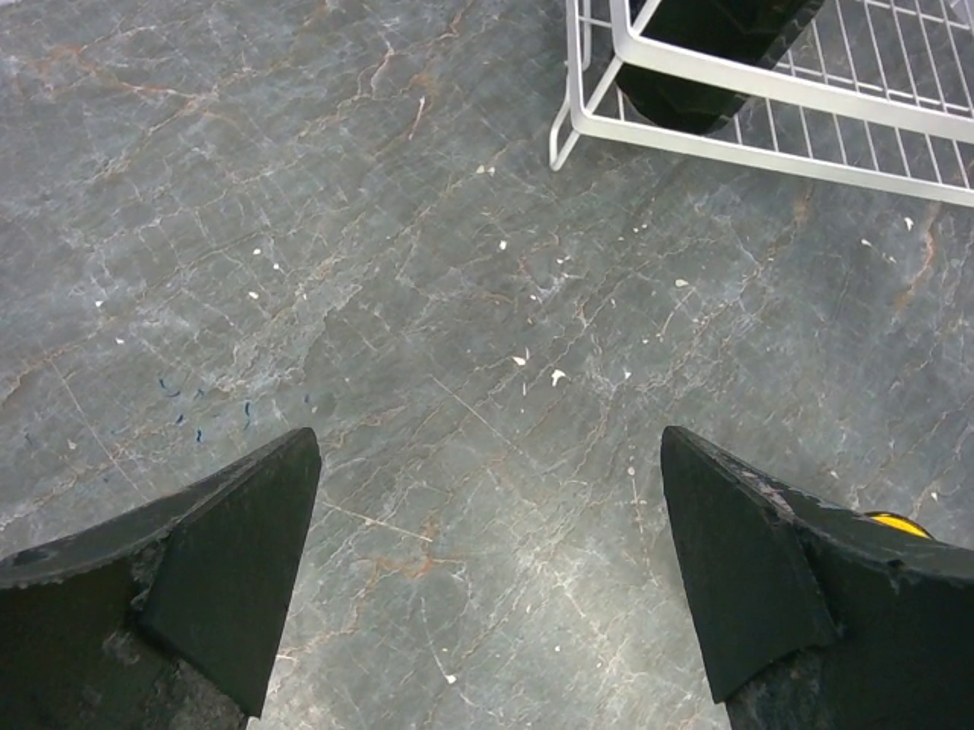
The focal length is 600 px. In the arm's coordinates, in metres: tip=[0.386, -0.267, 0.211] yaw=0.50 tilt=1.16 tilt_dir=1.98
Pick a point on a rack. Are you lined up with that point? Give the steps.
Rack: pixel (868, 105)
Where the gripper would land if lowered straight down: (422, 490)
Offset right in the picture ≈ 0.220 m
Offset up in the picture ≈ 0.193 m
Picture right, in the arm's axes = (cos(yaw), sin(yaw)) = (cos(0.50), sin(0.50)) = (0.878, 0.479)
Picture up, in the arm's axes = (-sin(yaw), cos(yaw)) = (-0.479, 0.878)
Move = offset right × picture right + offset up × picture up = 0.220 × (0.878, 0.479) + 0.193 × (-0.479, 0.878) = (0.101, 0.275) m
Target = tip + move = (0.386, -0.267) + (0.101, 0.275) = (0.487, 0.008) m
Length of the move = √(0.101² + 0.275²) = 0.293 m
Lined up (within 0.02 m)? 0.293 ≥ 0.02, so no
